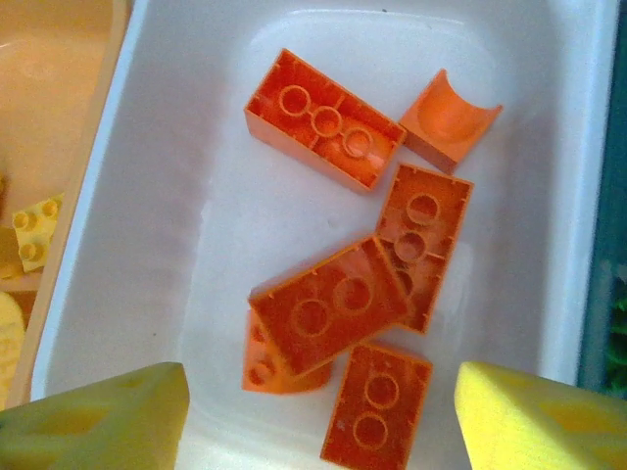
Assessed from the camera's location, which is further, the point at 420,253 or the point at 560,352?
the point at 420,253

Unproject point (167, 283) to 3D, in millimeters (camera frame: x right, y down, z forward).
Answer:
(-69, 21, 180)

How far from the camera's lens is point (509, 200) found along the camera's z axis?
0.490ft

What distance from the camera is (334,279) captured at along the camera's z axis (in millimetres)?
147

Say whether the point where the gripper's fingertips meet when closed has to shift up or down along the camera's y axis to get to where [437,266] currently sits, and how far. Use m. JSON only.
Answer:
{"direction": "up", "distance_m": 0.024}

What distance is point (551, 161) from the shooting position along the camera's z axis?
12.5 cm

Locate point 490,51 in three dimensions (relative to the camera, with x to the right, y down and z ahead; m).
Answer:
(0.078, -0.083, 0.169)

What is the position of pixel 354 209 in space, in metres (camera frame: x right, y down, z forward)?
(0.018, -0.014, 0.180)

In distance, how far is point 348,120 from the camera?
166 millimetres

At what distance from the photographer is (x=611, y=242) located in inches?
4.08

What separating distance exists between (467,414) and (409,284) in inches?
2.64

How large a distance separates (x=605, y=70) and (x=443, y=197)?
6.4 centimetres

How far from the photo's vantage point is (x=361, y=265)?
0.482 feet

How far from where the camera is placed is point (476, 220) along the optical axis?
166mm

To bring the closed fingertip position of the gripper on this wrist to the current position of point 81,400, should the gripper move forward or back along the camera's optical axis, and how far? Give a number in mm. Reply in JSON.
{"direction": "back", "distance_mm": 22}

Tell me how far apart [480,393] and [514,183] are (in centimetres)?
9.6

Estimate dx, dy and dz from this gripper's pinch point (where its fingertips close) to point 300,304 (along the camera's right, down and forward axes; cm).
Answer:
(-0.7, -1.0, 5.4)

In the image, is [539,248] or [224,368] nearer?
[539,248]

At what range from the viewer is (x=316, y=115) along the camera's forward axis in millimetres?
161

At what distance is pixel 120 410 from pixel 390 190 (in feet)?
0.392

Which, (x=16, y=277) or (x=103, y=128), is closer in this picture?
(x=103, y=128)

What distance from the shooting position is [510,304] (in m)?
0.132

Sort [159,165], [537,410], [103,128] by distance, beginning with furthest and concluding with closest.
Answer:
[159,165]
[103,128]
[537,410]

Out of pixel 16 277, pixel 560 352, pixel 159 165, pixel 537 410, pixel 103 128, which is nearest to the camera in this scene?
pixel 537 410

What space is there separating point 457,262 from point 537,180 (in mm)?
49

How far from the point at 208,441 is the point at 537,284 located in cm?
15.7

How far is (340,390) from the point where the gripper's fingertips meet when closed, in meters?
0.063
